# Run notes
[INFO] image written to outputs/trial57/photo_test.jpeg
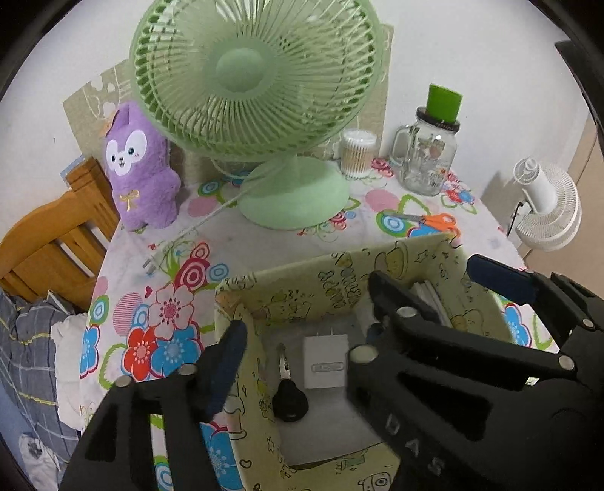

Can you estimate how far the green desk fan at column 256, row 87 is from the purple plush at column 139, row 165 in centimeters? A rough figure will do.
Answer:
24
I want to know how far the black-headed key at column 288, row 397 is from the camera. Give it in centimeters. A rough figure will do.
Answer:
18
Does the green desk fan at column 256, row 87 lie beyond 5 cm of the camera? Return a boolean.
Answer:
true
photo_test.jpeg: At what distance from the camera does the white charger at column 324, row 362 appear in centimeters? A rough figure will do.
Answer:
18
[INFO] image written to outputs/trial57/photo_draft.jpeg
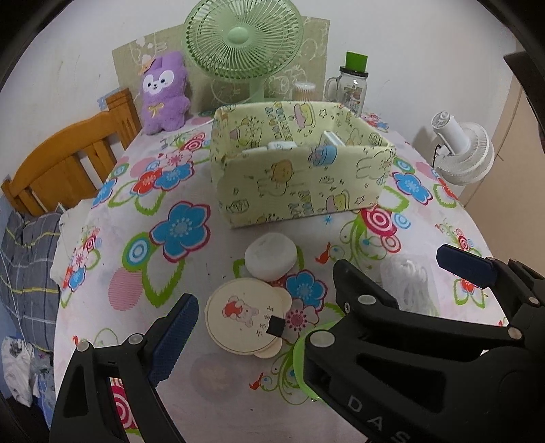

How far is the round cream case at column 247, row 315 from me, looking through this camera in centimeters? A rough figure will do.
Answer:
18
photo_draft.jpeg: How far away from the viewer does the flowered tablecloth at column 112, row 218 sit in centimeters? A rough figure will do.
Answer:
26
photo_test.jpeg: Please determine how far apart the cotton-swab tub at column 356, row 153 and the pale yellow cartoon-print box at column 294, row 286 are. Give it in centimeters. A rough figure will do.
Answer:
28
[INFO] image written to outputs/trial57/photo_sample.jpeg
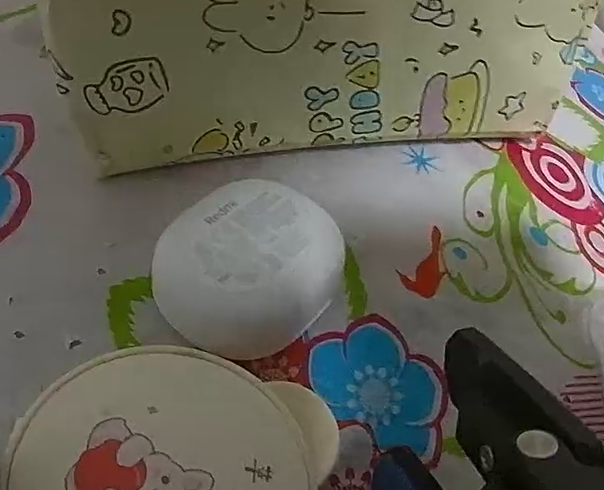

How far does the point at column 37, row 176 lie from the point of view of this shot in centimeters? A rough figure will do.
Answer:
15
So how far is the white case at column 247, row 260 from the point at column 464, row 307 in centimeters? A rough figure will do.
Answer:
7
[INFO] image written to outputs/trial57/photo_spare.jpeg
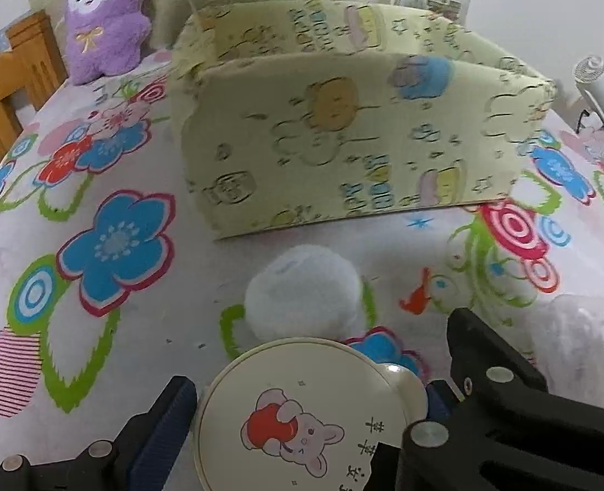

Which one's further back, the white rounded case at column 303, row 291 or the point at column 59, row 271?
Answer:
point at column 59, row 271
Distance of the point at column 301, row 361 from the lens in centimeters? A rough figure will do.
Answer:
11
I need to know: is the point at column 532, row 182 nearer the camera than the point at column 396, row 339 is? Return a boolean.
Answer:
false
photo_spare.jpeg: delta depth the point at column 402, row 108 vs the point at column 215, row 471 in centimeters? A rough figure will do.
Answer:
5
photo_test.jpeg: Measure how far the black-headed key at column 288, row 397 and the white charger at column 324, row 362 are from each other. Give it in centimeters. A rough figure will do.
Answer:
5
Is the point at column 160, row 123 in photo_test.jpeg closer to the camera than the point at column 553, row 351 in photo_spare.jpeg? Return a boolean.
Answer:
false
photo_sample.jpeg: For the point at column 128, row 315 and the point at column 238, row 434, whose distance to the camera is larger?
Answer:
point at column 128, row 315
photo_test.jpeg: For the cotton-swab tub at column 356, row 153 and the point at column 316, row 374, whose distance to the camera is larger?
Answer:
cotton-swab tub at column 356, row 153
